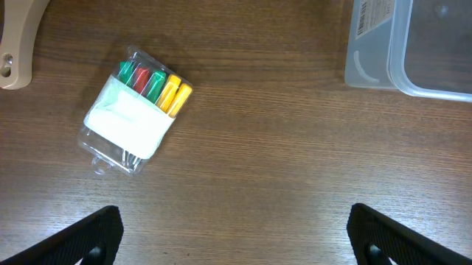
(1) How should I move — left/right, up/down — so the gripper aims at the wooden handle? Give it in centimeters. Round it. Reply in plain English.
Solution: Before approaching the wooden handle, the arm must first move 20cm left and 8cm up.
(2) How far ahead of the fingertips is the container at column 144, row 93, measured along the gripper's pointing direction? Give it in centimeters. Round it. Reply in plain English.
Solution: Along where the gripper points, the separation between its tips and the container at column 144, row 93 is 15cm.
(3) With 9.9cm more along my pointing direction, would I still be short of the label at column 374, row 13?
Solution: yes
(4) fingertips to the wooden handle, forward component along the gripper's axis only? Give it in centimeters. Round it. Reply in plain English.
Solution: The axial distance from the jaws to the wooden handle is 18cm.
